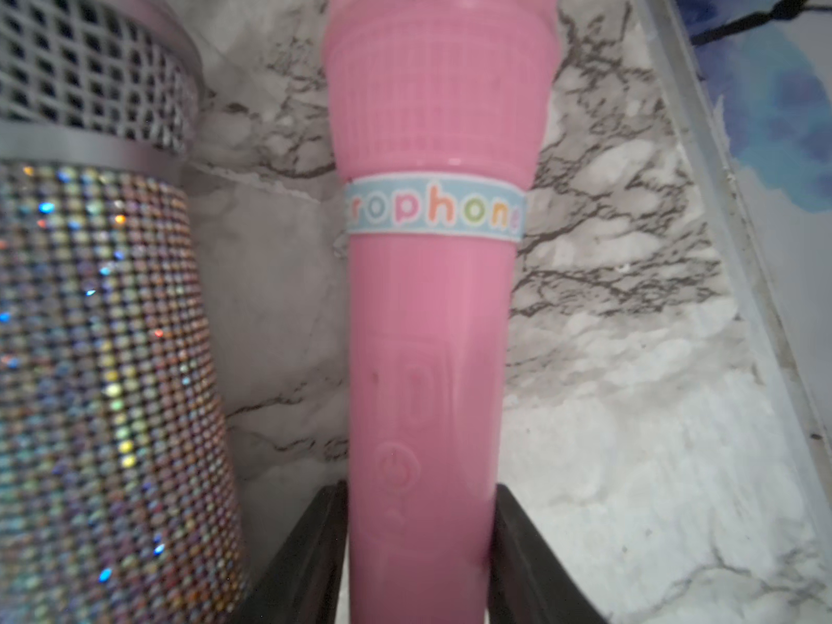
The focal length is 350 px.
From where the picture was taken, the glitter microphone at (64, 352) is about 2.2 inches away.
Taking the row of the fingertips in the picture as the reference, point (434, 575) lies below it.
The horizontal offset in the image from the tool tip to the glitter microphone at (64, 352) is 2.1 inches to the left.
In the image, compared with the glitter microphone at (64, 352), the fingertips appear lower.
